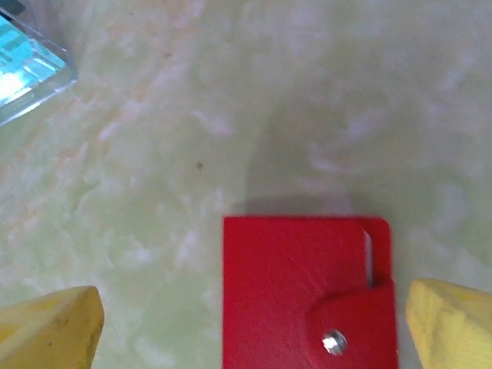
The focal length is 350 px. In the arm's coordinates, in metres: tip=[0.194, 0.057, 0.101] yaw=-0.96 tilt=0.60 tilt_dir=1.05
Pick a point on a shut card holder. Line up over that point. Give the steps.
Shut card holder: pixel (303, 293)
Going straight down, the gripper lands at: (298, 255)
Gap right in the picture: about 0.001 m
Gap up in the picture: about -0.018 m
Picture right, in the arm's axes = (cos(yaw), sin(yaw)) = (cos(-0.96), sin(-0.96)) = (0.574, -0.819)
Picture up, in the arm's axes = (-sin(yaw), cos(yaw)) = (0.819, 0.574)
Move = gap right * picture right + gap up * picture up = 0.001 * (0.574, -0.819) + (-0.018) * (0.819, 0.574) = (-0.014, -0.011) m
New position = tip + move = (0.194, 0.057) + (-0.014, -0.011) = (0.180, 0.046) m
Distance to move = sqrt((-0.014)^2 + (-0.011)^2) = 0.018 m
Lined up before the move (within 0.02 m)? 0.018 < 0.02, so yes
